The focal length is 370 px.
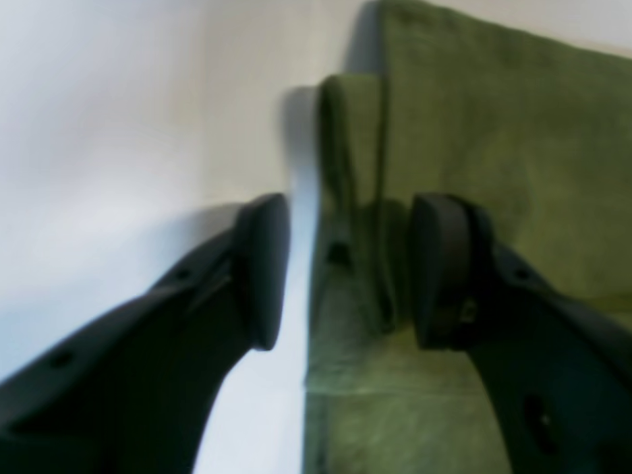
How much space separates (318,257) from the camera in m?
0.11

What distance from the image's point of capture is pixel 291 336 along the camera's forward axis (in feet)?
0.38

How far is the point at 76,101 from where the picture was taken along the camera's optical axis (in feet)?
0.37

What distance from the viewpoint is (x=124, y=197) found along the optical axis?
11.5cm

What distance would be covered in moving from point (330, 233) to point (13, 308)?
0.09 metres

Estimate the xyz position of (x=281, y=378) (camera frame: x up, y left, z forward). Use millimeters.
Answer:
(-45, 10, 118)

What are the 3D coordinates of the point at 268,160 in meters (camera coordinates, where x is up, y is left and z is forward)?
(0.024, 0.014, 0.118)

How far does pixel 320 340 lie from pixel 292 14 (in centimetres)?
10.2

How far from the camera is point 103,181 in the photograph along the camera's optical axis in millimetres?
114

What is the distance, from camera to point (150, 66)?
4.45 inches

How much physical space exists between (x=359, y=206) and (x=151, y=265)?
0.07m

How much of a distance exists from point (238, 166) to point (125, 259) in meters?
0.04

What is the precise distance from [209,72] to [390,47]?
0.06 m

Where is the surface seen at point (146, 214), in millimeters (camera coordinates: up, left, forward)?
(7, 50, 116)

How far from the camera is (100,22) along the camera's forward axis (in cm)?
11.1

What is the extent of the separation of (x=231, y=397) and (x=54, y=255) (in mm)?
67

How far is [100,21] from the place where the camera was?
0.11m

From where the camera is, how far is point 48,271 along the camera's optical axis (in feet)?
0.37
